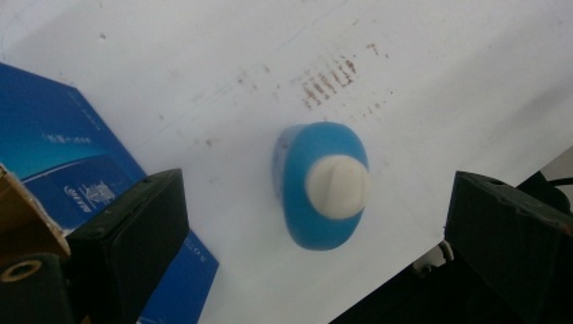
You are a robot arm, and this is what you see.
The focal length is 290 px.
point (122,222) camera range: 67 millimeters.
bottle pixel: (322,184)
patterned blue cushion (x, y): Not in the image.
